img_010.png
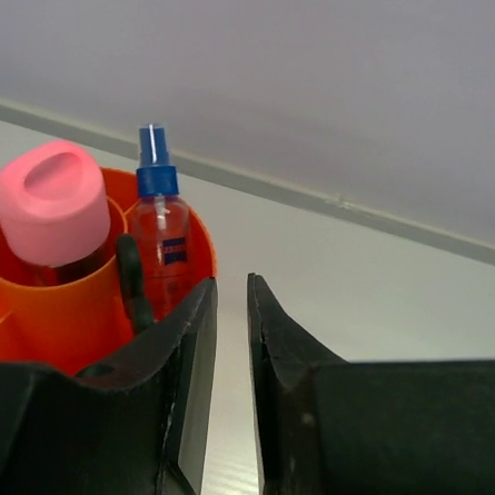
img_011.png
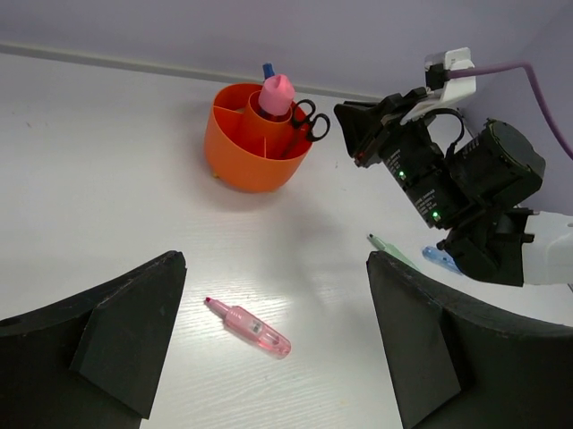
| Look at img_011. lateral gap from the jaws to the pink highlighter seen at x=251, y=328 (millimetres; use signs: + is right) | -39 |
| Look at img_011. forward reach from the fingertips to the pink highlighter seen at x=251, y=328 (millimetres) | 78 |
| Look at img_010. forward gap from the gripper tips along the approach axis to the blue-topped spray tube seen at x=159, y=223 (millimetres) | 68 |
